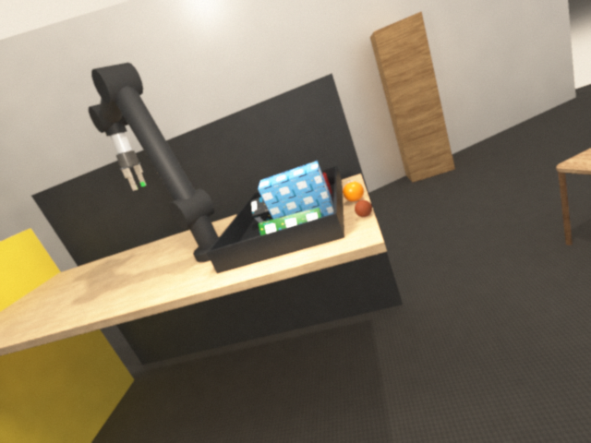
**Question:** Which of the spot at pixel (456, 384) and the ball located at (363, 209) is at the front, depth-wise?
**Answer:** The ball located at (363, 209)

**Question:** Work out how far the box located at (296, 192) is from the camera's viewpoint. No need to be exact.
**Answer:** Roughly 1.04 m

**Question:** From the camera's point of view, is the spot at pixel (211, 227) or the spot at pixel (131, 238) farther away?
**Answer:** The spot at pixel (131, 238)

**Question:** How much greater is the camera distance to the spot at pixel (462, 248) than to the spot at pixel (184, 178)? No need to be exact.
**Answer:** Roughly 1.05 m

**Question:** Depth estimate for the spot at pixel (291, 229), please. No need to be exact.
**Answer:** Roughly 0.91 m

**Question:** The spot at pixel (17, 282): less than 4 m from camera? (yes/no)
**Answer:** Yes

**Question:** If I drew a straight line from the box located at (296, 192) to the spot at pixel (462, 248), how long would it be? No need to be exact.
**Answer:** Roughly 1.56 m

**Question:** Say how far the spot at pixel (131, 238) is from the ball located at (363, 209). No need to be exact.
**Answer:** Roughly 1.47 m

